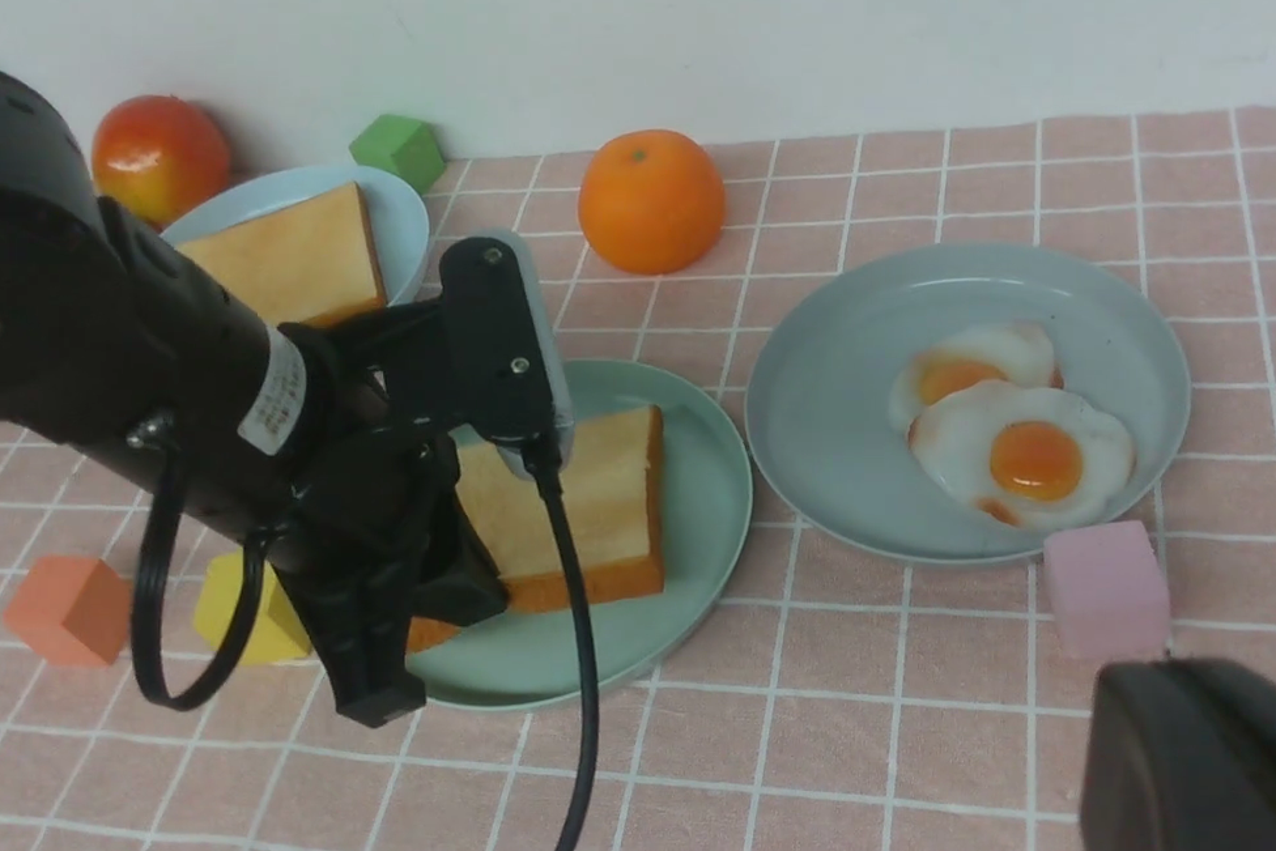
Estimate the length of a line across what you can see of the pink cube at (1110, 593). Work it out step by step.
Real size ≈ 3.9 cm
Edges: (1052, 604), (1166, 584)
Apparent size = sqrt((1166 - 1052)^2 + (604 - 584)^2) = 116 px
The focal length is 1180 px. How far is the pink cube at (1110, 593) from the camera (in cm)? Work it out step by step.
Distance = focal length * real size / apparent size = 1180 * 3.9 / 116 = 39.7 cm
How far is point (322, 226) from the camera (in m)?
0.638
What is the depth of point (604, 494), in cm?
48.0
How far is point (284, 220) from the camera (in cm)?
64.9
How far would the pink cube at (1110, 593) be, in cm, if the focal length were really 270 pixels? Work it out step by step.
Distance = focal length * real size / apparent size = 270 * 3.9 / 116 = 9.1 cm
